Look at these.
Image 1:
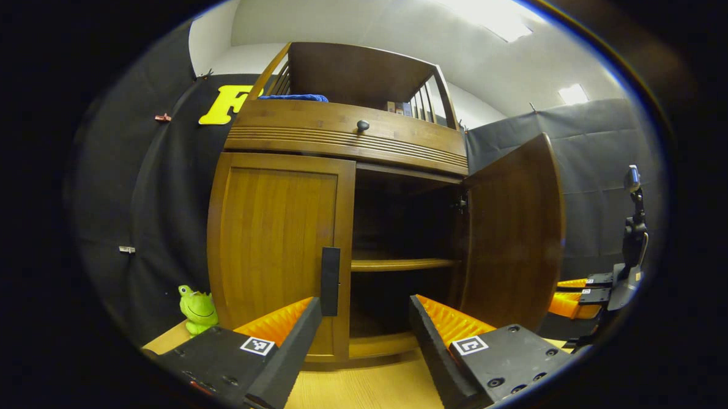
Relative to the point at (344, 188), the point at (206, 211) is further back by 26.3 centimetres.
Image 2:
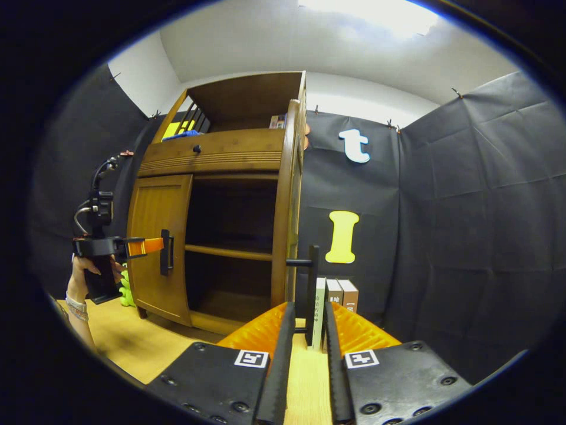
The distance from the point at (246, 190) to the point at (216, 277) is 48.6 centimetres.
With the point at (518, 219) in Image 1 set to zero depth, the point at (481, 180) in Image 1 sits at 10.8 centimetres.
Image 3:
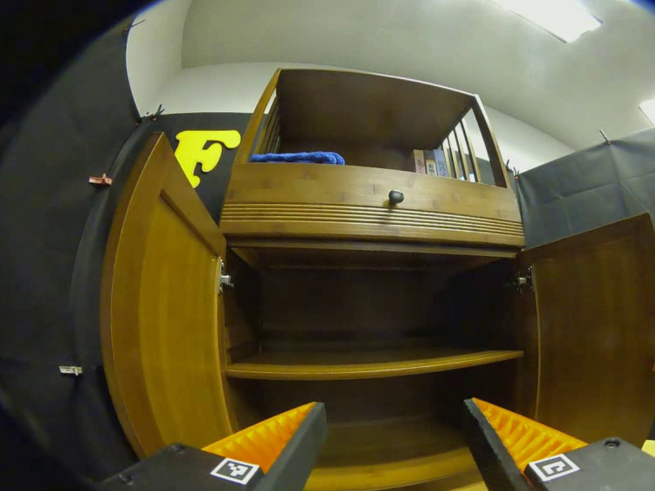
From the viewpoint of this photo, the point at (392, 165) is 90.1 centimetres away.
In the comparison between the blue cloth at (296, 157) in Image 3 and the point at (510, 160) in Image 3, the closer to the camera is the blue cloth at (296, 157) in Image 3.
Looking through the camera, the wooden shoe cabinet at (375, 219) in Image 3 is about 45.0 centimetres away.
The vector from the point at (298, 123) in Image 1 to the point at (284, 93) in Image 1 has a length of 46.8 centimetres.
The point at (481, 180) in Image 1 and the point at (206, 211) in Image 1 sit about 96.1 centimetres from each other.
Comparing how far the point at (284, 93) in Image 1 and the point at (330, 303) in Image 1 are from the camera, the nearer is the point at (330, 303) in Image 1.
